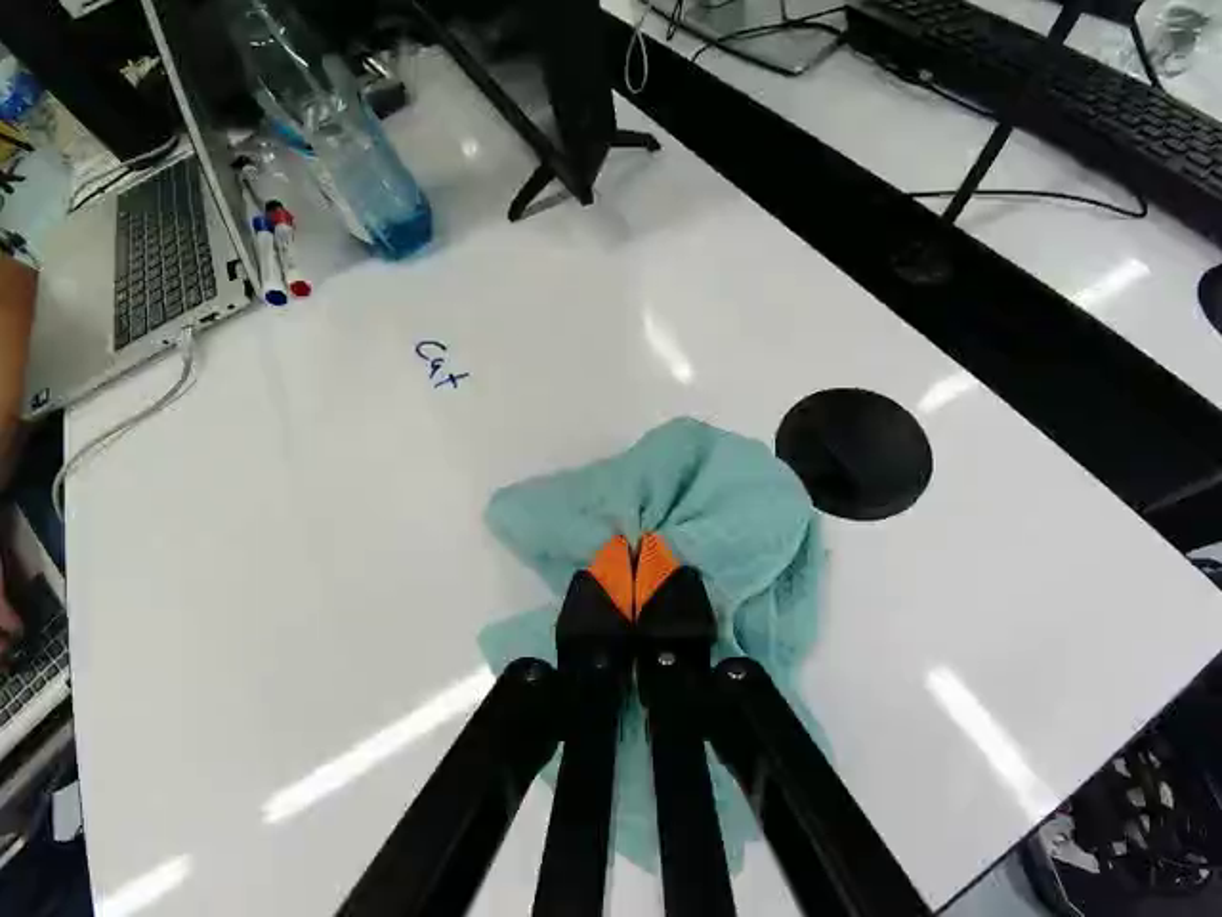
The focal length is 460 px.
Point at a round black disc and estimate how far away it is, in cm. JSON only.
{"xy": [856, 455], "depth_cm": 27.2}
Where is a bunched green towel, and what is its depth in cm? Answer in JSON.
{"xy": [659, 490], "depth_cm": 20.7}
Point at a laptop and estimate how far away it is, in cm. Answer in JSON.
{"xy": [157, 260], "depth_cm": 42.3}
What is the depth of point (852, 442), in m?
0.276
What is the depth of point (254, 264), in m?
0.392
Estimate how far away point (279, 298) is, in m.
0.391
